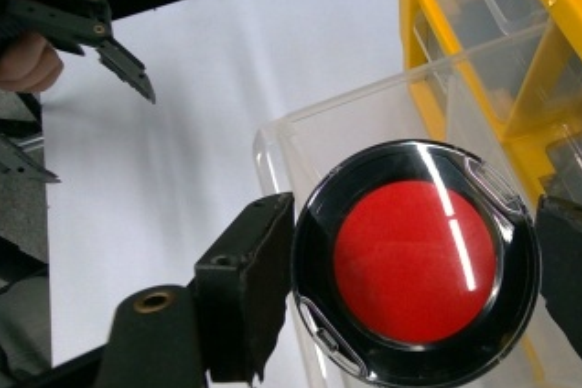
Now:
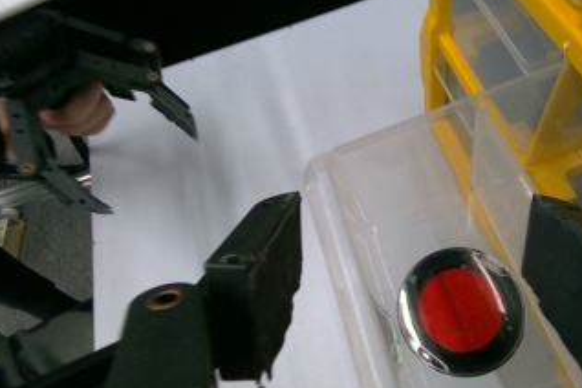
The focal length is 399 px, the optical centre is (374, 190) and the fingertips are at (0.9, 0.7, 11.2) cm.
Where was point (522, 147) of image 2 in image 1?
[500, 116]
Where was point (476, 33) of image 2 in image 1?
out of view
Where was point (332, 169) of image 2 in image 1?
[285, 137]
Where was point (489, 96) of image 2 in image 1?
[467, 57]
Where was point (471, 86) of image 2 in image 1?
[450, 47]
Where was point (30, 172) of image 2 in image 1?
out of view
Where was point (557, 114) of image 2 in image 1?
[539, 81]
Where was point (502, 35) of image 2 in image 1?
out of view
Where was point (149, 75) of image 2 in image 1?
[95, 28]
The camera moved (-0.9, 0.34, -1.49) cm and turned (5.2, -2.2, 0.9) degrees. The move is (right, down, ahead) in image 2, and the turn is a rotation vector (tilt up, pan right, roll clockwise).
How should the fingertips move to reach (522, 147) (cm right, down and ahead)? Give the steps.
Same point in image 1: (500, 116)
Lens distortion: small
With the camera's turn undone = (500, 116) rotated by (-5.2, 2.2, -0.9) degrees = (514, 150)
Parallax in x = 514 - 522 = -8 px, too small to triangulate
Depth by eye ~ 22.6 cm
Right of the camera = (x - centre x) * depth / focal length = (522 - 374) * 22.6 / 399 = 8.4 cm
Down from the camera = (y - centre y) * depth / focal length = (147 - 190) * 22.6 / 399 = -2.4 cm
Offset = (right, down, depth) - fingertips = (8.4, -2.4, 22.6) - (0.9, 0.7, 11.2) = (7.5, -3.1, 11.4) cm
Between the fingers? no
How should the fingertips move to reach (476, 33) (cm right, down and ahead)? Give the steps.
Same point in image 1: out of view, so can't triangulate
Depth by eye ~ 24.5 cm
Right of the camera = (x - centre x) * depth / focal length = (476 - 374) * 24.5 / 399 = 6.3 cm
Down from the camera = (y - centre y) * depth / focal length = (33 - 190) * 24.5 / 399 = -9.6 cm
Offset = (right, down, depth) - fingertips = (6.3, -9.6, 24.5) - (0.9, 0.7, 11.2) = (5.4, -10.3, 13.3) cm
Between the fingers? no
